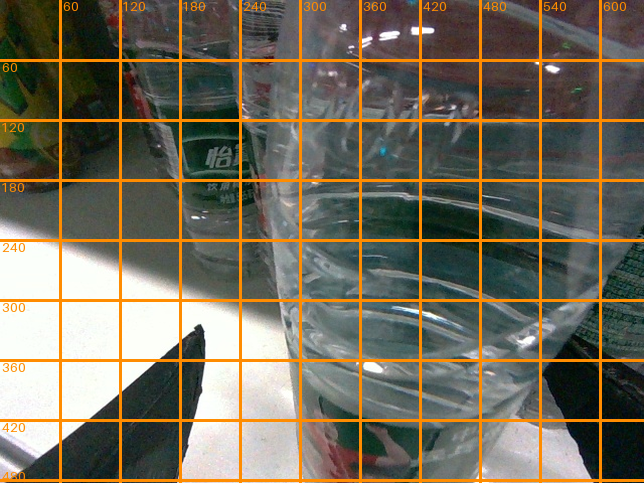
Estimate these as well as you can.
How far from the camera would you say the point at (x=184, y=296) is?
25.3 centimeters
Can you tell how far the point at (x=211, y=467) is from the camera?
17.5 centimeters
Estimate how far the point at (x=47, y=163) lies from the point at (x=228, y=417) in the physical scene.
27.0 centimeters
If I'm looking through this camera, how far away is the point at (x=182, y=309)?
24.4 centimeters
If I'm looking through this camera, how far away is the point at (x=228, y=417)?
19.2 centimeters
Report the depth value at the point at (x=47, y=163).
32.4 centimeters
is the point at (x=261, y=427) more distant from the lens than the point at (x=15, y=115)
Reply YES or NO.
NO
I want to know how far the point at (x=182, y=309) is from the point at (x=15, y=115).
20.6 centimeters
